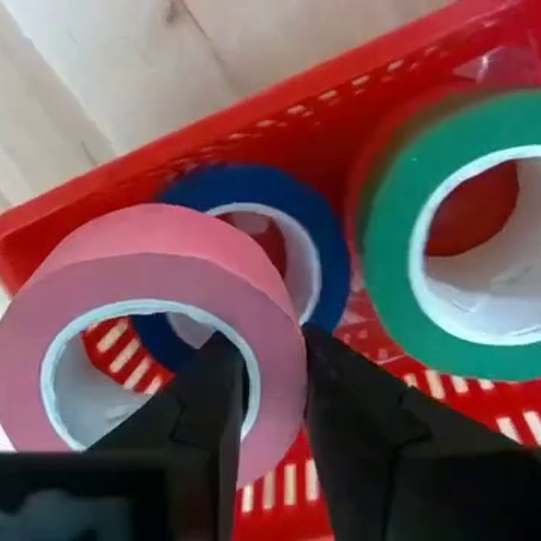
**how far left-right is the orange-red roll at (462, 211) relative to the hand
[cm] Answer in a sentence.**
Taken left-right from the claw, the orange-red roll at (462, 211) is located 5.8 cm right.

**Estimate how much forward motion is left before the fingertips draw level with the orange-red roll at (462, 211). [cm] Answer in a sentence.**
The approach-axis offset between the TCP and the orange-red roll at (462, 211) is 4.9 cm.

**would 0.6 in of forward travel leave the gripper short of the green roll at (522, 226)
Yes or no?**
yes

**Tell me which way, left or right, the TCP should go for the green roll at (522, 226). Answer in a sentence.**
To line up with the green roll at (522, 226), the gripper must shift right.

